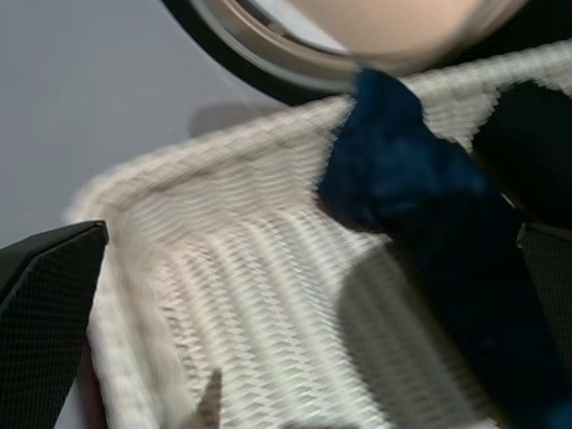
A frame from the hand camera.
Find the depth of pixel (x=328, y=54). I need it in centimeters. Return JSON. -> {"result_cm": 39.4}
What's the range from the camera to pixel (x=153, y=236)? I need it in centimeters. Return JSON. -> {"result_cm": 25.2}
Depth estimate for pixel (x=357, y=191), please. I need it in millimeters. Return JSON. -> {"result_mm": 269}
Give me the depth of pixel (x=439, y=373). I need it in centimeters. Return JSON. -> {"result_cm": 25.0}
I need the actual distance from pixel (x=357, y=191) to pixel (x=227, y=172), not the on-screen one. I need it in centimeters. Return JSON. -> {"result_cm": 7.1}
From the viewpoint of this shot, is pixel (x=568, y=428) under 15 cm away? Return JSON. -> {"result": false}
